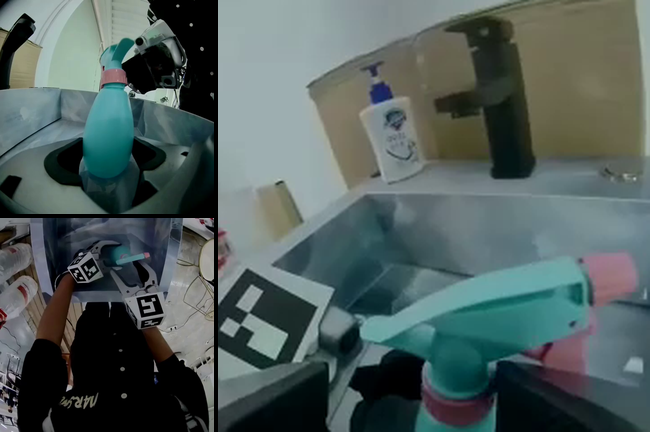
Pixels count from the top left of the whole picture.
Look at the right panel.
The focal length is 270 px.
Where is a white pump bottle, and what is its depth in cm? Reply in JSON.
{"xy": [390, 133], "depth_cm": 37.7}
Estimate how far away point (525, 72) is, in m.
0.32
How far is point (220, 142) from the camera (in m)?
1.05
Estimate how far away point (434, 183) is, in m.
0.37
